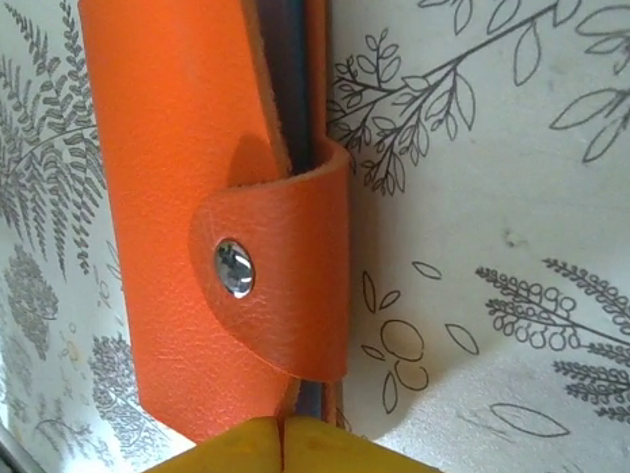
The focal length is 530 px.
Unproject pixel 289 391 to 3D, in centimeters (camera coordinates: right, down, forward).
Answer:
(-0.4, 2.6, 9.0)

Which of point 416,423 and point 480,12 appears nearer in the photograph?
point 480,12

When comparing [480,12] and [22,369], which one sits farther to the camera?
[22,369]

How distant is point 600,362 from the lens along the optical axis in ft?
0.24

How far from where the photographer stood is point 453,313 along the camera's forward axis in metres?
0.09

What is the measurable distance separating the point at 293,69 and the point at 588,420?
69mm

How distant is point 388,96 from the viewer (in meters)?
0.09

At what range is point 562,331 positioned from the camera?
0.07 metres

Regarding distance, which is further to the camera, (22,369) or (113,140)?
(22,369)

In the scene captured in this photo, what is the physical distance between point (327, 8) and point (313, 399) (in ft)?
0.22

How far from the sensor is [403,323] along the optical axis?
9.3cm

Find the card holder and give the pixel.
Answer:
(203, 190)

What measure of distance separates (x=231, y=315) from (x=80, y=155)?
10.8 centimetres

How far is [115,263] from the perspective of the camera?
16.6 centimetres

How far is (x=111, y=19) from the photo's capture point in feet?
0.33

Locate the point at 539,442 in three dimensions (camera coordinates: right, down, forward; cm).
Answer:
(3.4, 3.1, 8.1)

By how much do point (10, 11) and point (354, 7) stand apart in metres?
0.15

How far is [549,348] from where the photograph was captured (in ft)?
0.25
